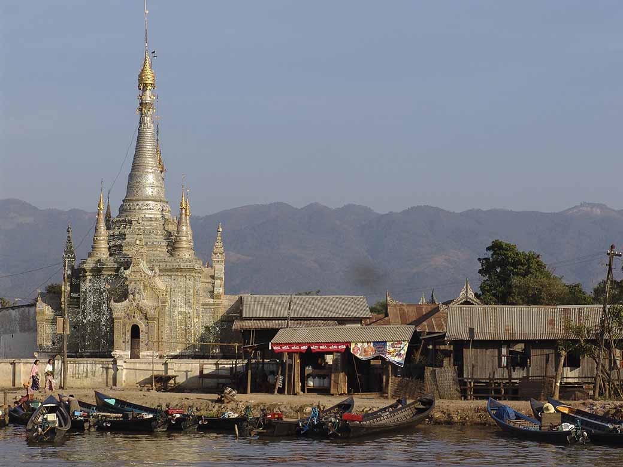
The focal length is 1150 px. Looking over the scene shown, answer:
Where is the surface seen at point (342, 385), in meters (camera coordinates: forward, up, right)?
(49.97, -6.61, 1.36)

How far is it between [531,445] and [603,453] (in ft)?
9.06

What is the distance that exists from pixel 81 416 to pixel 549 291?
41.6 meters

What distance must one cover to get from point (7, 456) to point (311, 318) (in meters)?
24.8

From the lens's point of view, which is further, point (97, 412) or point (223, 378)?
point (223, 378)

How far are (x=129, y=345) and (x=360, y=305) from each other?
13182 millimetres

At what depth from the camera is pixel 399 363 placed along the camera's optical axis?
1906 inches

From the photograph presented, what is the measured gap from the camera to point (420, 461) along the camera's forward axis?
36.2 metres

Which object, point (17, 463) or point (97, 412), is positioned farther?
point (97, 412)

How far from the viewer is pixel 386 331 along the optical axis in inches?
1969

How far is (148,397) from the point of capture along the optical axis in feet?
160

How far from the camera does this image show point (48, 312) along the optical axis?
6775 cm

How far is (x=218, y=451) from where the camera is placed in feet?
127

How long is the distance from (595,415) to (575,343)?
299 inches

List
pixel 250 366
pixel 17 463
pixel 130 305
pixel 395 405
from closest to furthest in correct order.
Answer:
pixel 17 463, pixel 395 405, pixel 250 366, pixel 130 305

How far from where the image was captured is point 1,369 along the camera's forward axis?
53.7 metres

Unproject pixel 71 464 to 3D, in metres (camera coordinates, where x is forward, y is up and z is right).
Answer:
(36.25, -7.26, -7.54)

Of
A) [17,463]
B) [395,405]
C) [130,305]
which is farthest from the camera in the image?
[130,305]

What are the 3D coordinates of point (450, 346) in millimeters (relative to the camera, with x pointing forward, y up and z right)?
(53781, -5294, 6467)

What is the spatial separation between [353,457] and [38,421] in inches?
456

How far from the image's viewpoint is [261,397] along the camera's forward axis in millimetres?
48156

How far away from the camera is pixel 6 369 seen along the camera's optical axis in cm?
5372

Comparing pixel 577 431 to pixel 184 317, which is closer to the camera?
pixel 577 431
